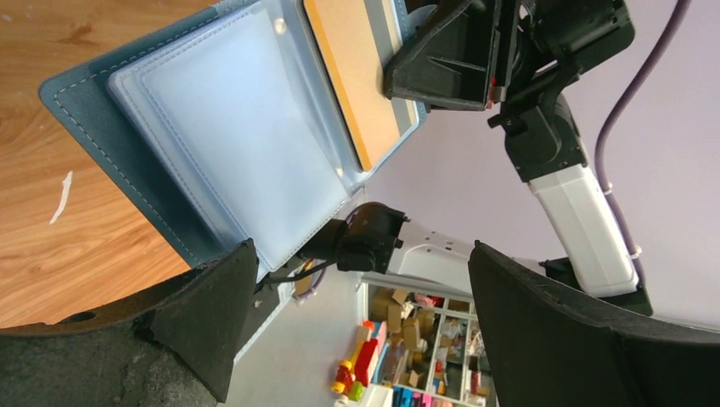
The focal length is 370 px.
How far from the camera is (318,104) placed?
0.16 m

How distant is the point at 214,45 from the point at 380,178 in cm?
70.4

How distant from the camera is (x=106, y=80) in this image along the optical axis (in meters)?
0.10

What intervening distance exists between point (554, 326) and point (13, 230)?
0.27 m

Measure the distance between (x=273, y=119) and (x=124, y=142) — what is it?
0.164ft

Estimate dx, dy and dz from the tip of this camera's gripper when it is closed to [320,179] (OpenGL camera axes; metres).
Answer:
(-0.020, 0.030, -0.018)

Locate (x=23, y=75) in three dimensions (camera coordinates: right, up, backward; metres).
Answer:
(-0.188, 0.072, -0.199)

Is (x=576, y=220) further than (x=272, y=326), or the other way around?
(x=272, y=326)

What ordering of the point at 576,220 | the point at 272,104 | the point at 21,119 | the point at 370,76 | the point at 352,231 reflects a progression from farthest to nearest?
the point at 352,231 > the point at 576,220 > the point at 21,119 > the point at 370,76 > the point at 272,104

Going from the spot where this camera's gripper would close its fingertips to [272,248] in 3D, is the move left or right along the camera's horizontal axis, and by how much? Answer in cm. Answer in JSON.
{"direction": "left", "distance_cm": 3.8}

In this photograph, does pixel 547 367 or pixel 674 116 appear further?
pixel 674 116

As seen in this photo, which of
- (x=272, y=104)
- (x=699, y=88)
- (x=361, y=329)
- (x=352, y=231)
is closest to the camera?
(x=272, y=104)

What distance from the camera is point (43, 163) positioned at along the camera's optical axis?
0.698 ft

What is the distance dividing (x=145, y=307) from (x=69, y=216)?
205 mm

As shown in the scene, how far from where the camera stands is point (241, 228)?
13.7 centimetres

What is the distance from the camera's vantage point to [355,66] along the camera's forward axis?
0.17 metres

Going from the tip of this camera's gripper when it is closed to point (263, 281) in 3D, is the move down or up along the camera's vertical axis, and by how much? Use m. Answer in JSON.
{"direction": "down", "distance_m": 0.075}

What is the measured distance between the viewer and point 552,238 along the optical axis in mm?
727

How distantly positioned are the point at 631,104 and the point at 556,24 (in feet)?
1.50

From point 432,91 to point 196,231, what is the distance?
0.15 m

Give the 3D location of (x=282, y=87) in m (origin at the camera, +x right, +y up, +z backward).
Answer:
(-0.032, 0.046, -0.140)

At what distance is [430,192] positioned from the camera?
783 millimetres

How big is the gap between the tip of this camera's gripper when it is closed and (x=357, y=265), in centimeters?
33.8

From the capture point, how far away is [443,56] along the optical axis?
0.21 m

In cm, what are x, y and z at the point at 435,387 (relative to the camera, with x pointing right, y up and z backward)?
(81.6, -215.1, -435.7)

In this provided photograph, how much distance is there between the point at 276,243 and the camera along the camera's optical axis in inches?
6.01
